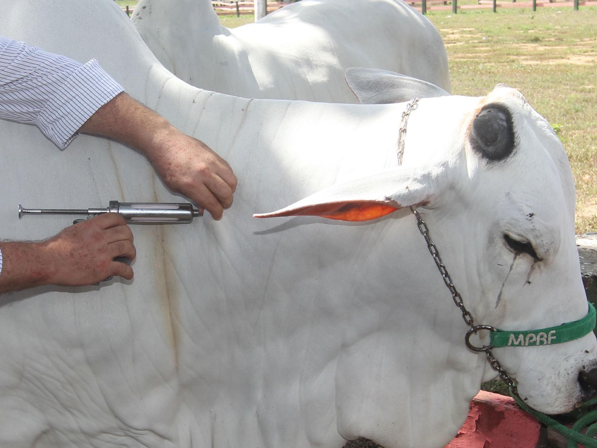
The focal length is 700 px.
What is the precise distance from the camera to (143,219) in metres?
1.73

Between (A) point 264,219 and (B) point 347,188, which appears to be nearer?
(B) point 347,188

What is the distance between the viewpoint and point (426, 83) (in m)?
2.15

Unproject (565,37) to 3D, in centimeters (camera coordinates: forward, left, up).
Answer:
(1747, -660, 460)

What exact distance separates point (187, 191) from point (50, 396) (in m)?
0.70

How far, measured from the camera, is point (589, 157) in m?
6.35

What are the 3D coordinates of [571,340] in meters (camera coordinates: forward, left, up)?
(1.73, -0.67, -0.29)

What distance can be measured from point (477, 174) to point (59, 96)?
1.03 m

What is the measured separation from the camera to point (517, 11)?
26436mm

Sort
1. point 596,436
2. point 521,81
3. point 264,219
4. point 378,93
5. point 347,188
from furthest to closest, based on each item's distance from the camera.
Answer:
point 521,81 → point 596,436 → point 378,93 → point 264,219 → point 347,188

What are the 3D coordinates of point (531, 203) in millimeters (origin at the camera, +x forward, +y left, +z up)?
(1579, -522, 45)

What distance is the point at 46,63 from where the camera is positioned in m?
1.72

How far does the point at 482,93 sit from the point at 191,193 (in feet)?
29.6

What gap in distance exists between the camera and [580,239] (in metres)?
2.62

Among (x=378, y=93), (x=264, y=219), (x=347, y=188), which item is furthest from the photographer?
(x=378, y=93)

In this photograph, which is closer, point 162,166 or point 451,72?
point 162,166

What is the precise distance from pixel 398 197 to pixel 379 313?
0.43m

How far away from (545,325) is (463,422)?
42cm

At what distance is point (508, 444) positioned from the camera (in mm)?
2793

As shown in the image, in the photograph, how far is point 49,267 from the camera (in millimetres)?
1645

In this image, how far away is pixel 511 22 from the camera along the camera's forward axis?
22410 millimetres

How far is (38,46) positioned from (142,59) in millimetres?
278

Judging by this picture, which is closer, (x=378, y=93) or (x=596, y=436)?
(x=378, y=93)
